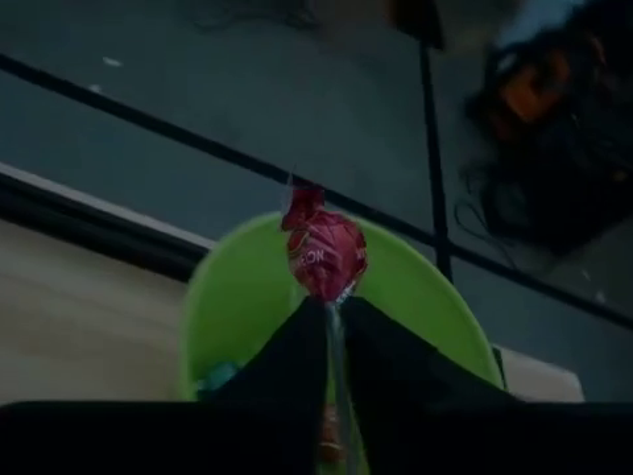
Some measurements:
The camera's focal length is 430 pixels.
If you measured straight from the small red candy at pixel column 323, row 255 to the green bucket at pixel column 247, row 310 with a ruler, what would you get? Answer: ~0.125 meters
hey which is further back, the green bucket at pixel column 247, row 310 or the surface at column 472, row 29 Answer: the surface at column 472, row 29
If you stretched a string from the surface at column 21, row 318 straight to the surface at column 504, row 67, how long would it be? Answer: ~2.828 meters
